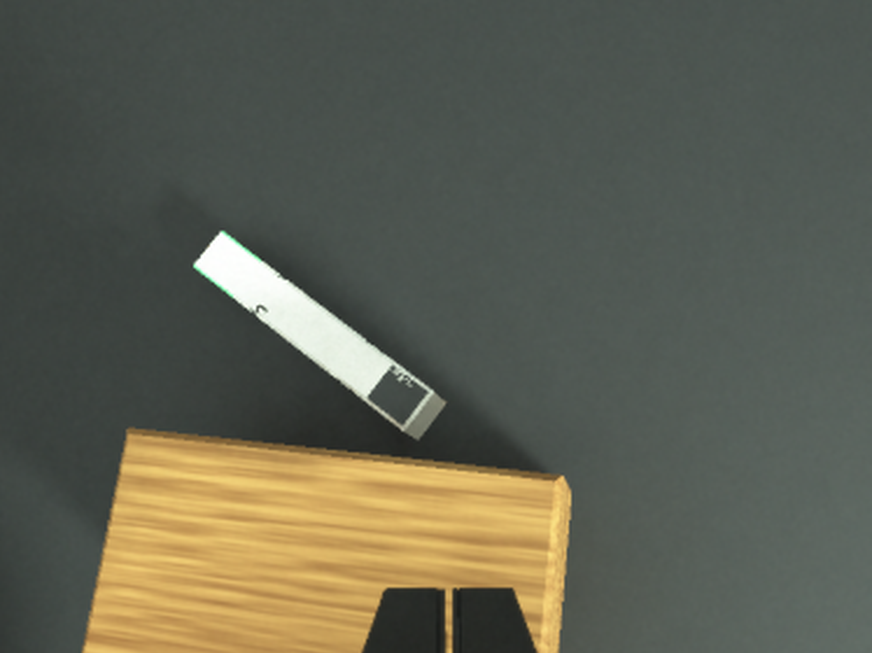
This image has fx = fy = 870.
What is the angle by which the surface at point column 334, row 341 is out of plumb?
90°
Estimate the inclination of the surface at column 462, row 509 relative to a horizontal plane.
0°
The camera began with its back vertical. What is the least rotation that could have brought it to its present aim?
73°
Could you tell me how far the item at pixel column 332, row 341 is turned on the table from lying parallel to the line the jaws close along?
38°
